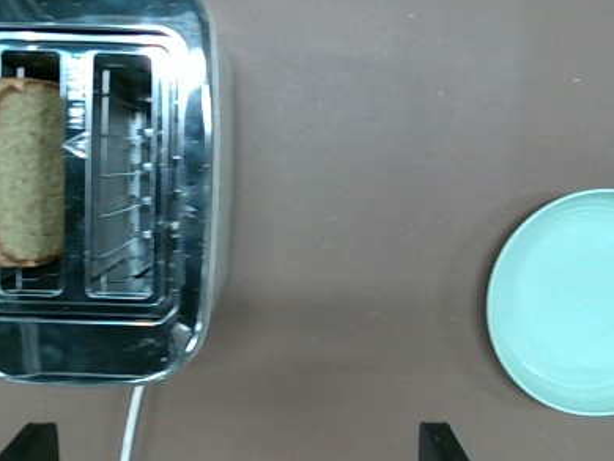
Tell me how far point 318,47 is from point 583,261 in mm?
300

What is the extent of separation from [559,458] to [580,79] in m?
0.343

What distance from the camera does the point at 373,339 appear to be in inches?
21.69

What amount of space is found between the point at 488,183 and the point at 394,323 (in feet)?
0.489

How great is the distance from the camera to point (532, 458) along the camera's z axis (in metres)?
0.573

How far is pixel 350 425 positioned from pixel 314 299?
12.0 centimetres

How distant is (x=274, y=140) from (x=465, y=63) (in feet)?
0.586

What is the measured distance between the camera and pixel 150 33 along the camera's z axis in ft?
1.090

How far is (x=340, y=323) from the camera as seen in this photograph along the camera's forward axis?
0.547 m

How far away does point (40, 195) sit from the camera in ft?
1.138

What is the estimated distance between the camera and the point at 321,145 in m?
0.529

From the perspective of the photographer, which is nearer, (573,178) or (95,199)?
(95,199)

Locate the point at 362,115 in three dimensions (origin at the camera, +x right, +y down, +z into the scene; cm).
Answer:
(4.8, -10.0, 52.9)

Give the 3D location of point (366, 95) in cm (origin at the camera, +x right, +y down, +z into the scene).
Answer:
(5.1, -11.8, 52.7)

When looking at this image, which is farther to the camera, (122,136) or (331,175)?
(331,175)

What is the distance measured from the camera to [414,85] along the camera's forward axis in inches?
20.83

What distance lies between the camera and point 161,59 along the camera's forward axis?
0.335 m

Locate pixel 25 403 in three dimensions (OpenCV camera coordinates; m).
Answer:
(-0.250, 0.154, 0.536)

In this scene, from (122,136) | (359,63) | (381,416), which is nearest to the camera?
(122,136)

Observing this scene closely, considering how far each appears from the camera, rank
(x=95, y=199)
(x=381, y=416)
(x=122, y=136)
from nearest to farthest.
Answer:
1. (x=95, y=199)
2. (x=122, y=136)
3. (x=381, y=416)

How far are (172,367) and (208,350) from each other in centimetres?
18.8

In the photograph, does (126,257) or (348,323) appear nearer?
(126,257)

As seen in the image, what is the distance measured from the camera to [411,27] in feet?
1.717
